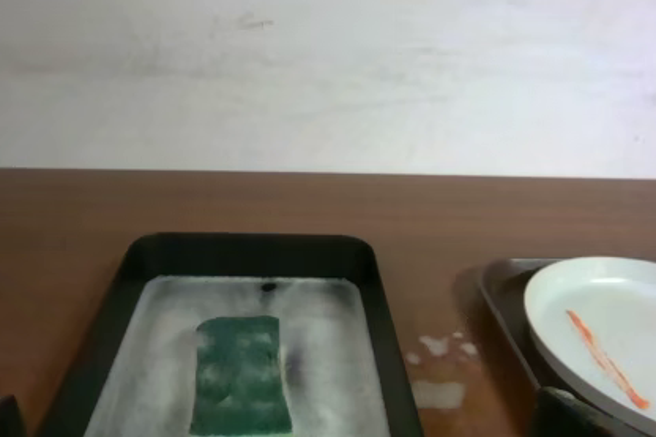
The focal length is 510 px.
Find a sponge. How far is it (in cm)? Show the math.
Position in the image: (242, 426)
Edge pixels: (195, 394), (282, 391)
Apparent size = √((282 - 195)² + (394 - 391)²) = 87 px
True size ≈ 4.8 cm
Depth = focal length · true size / apparent size = 510 · 4.8 / 87 = 28.1 cm
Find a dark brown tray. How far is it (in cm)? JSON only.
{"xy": [505, 278], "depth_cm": 43.2}
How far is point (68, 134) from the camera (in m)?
0.607
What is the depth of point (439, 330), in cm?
37.9
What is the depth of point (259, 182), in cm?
60.4
